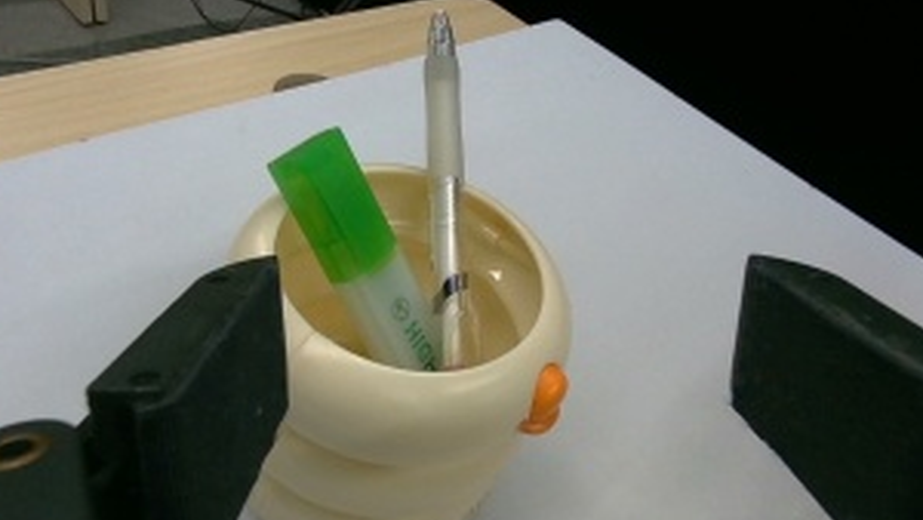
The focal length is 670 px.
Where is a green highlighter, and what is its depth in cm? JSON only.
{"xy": [321, 176], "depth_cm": 18.5}
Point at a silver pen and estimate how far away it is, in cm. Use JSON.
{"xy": [441, 60], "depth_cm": 20.8}
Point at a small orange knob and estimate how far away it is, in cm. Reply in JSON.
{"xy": [552, 386], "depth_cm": 17.7}
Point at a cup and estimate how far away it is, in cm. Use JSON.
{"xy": [398, 438], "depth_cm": 16.3}
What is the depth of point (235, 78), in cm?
43.7
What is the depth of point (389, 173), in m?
0.216
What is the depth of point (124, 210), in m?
0.305
